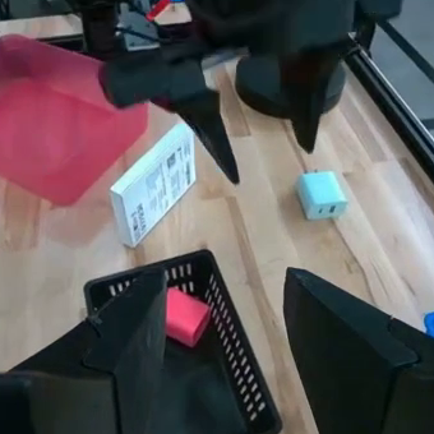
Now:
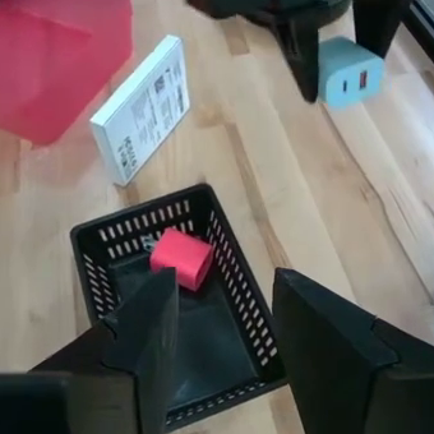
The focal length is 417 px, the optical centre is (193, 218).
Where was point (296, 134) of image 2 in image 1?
[289, 209]
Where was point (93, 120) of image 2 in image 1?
[113, 189]
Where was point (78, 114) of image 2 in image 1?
[95, 180]
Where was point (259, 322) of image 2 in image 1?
[250, 378]
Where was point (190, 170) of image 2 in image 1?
[193, 236]
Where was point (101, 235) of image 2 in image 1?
[111, 291]
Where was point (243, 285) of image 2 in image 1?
[236, 343]
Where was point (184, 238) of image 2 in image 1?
[185, 297]
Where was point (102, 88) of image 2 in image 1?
[118, 159]
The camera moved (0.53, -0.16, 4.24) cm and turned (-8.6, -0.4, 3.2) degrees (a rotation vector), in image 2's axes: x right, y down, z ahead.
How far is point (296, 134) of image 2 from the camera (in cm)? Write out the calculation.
In image 1: (289, 209)
Lens distortion: small
Without the rotation = (289, 209) rotated by (8.6, 0.4, -3.2) degrees = (291, 140)
Parallax in y = 140 - 134 = 6 px, too small to triangulate
Depth ≈ 41.6 cm
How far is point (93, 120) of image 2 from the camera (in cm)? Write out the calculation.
In image 1: (113, 189)
Lens distortion: small
Without the rotation = (113, 189) rotated by (8.6, 0.4, -3.2) degrees = (111, 130)
Parallax in x = 111 - 93 = 18 px
Pixels from centre = 111 - 193 = -82 px
Depth = (focal length × move right - pixels from centre × move ahead) / parallax = (417 × 0.53 - (-82) × 4.24) / 18 = (221.01 - (-347.68)) / 18 = 568.69 / 18 = 31.6 cm
